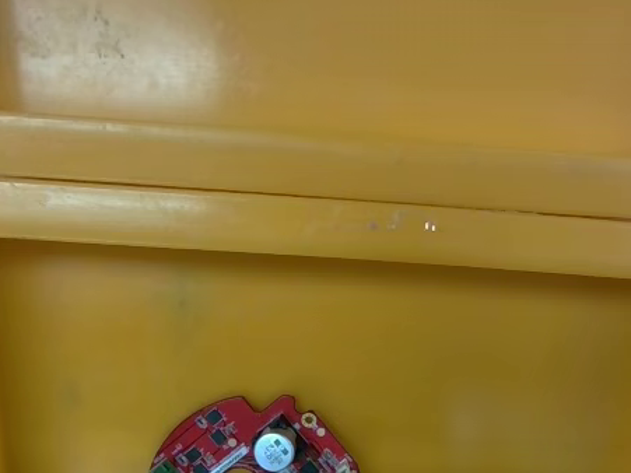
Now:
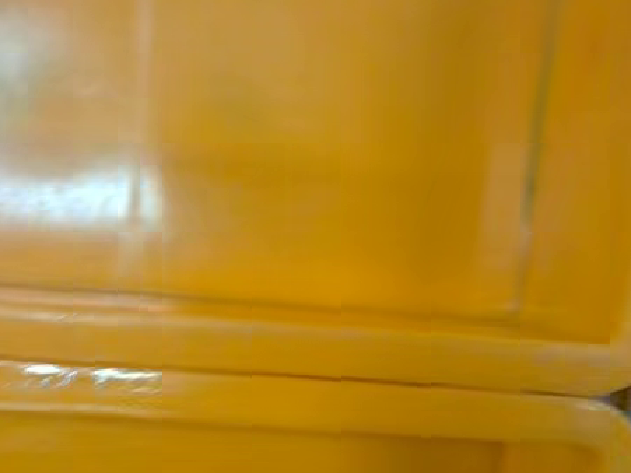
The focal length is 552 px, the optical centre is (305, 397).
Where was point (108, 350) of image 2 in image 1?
[434, 188]
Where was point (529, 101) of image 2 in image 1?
out of view
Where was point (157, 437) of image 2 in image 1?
[387, 301]
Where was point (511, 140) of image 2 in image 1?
out of view
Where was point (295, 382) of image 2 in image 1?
[624, 225]
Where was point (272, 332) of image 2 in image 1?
[608, 168]
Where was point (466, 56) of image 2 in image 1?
out of view
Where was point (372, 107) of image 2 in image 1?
out of view
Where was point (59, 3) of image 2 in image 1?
out of view
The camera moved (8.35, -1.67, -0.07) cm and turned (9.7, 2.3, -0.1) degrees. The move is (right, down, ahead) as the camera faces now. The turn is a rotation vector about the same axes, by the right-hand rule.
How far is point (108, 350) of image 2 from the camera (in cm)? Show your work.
Match in image 1: (434, 188)
Lens distortion: small
Corrected for the turn = (434, 188) rotated by (-9.7, -2.3, 0.1) degrees = (406, 291)
Shift in x = 406 - 108 = 298 px
Pixels from centre = 406 - 305 = 101 px
Depth = (focal length × move right - pixels from centre × move ahead) / shift = (552 × 8.35 - 101 × (-0.07)) / 298 = (4609.2 - (-7.07)) / 298 = 4616.27 / 298 = 15.5 cm
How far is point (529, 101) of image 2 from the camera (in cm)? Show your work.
Match in image 1: out of view, so can't triangulate
Depth ≈ 20.9 cm
